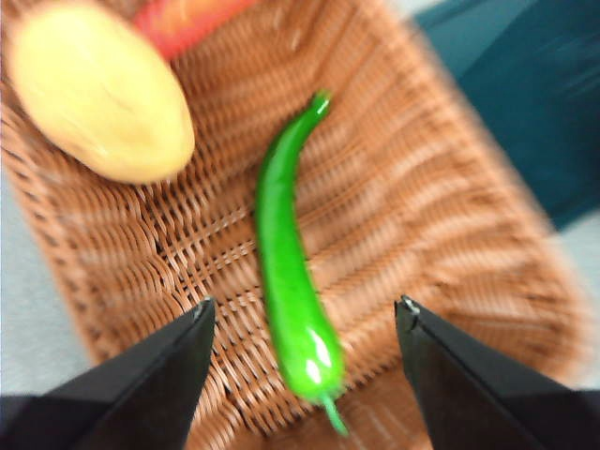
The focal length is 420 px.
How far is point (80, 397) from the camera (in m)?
0.073
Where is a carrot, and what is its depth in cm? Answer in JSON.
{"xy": [182, 16], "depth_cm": 23.1}
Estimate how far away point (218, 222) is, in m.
0.244
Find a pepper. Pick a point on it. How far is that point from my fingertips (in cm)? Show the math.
Where the fingertips would meet: at (306, 311), depth ≈ 13.3 cm
Pepper: at (288, 273), depth ≈ 21.3 cm
Ahead = object depth - fingertip depth = 21.3 - 13.3 = 8.0 cm
Right of the fingertips ≈ -0.9 cm
Down from the fingertips ≈ -0.3 cm
Total distance = √(ahead² + right² + down²) = √(8.0² + (-0.9)² + (-0.3)²) = 8.1 cm
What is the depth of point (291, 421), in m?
0.225
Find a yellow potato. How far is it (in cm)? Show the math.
Location: (98, 95)
Edge pixels: (57, 145), (146, 41)
Apparent size = √((146 - 57)² + (145 - 41)²) = 137 px
Actual size ≈ 6.5 cm
Distance from the camera = focal length · actual size / apparent size = 420 · 6.5 / 137 = 19.9 cm
